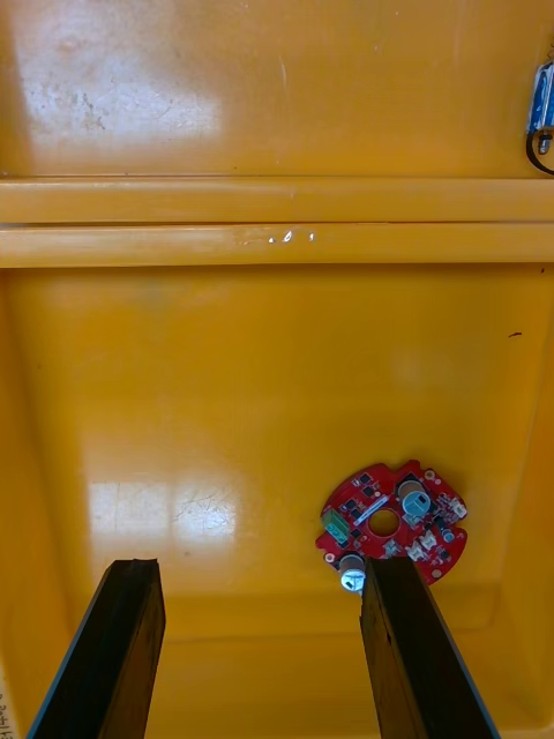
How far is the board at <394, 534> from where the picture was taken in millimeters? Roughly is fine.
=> It's roughly 283 millimeters from the lens.
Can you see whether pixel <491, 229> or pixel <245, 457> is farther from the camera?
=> Farther: pixel <245, 457>
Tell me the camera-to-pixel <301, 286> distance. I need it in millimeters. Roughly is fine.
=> Looks like 243 millimeters.
